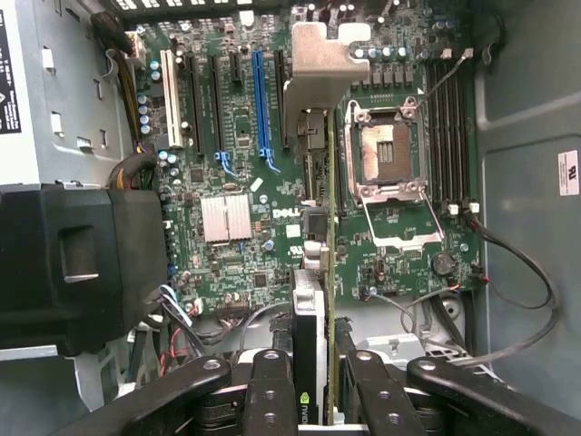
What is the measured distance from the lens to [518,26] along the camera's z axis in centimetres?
28.7

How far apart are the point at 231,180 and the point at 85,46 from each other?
155mm

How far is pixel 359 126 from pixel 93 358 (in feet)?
0.94

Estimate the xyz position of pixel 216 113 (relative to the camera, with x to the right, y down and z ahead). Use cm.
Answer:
(-6.8, -10.1, 33.2)

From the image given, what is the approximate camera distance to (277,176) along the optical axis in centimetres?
34.5

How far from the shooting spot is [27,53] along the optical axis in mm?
198

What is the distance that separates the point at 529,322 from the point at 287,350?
0.27m

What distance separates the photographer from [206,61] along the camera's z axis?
0.34 meters

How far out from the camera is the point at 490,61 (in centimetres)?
32.2

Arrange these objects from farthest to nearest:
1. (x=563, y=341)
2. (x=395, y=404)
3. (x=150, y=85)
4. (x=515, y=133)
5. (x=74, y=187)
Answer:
1. (x=150, y=85)
2. (x=515, y=133)
3. (x=563, y=341)
4. (x=74, y=187)
5. (x=395, y=404)

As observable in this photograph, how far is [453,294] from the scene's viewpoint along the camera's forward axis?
1.243 feet

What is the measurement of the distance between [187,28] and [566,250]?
36.5 cm

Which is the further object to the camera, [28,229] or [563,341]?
[563,341]

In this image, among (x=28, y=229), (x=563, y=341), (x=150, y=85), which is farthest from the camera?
(x=150, y=85)

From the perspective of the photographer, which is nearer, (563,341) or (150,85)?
(563,341)

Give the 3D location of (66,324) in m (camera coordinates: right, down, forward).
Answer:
(-0.131, 0.060, 0.208)

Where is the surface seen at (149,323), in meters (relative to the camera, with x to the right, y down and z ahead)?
(-0.113, 0.082, 0.287)

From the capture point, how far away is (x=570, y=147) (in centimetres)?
24.3

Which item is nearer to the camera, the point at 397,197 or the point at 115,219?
the point at 115,219

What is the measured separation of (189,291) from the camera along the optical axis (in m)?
0.35

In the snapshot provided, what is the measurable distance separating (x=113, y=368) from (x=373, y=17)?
376 mm

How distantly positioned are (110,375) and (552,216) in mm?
347

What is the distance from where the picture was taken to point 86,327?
0.22m
